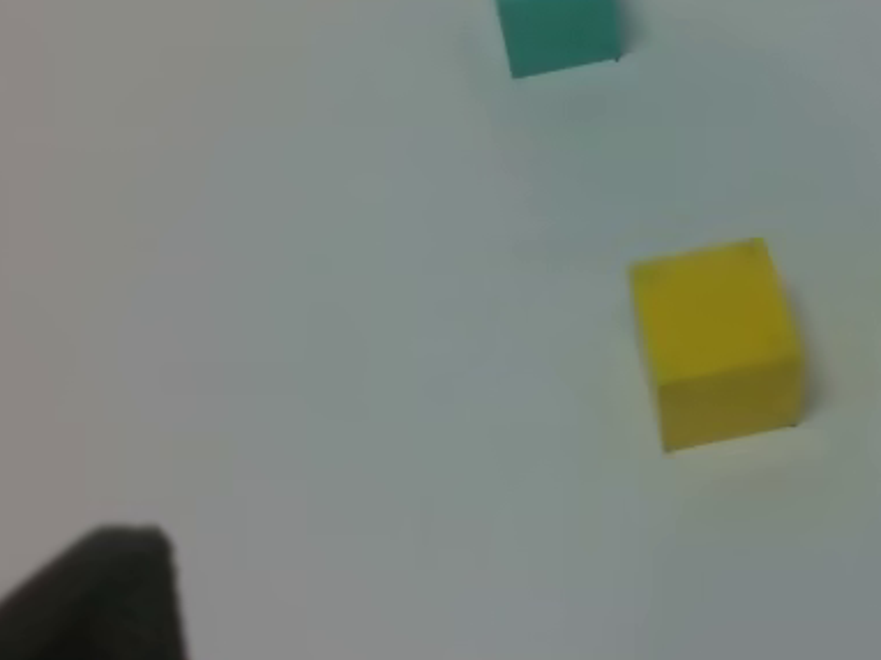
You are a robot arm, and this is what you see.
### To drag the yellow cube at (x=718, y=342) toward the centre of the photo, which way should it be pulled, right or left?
left

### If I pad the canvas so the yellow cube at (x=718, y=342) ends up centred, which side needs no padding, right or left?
left

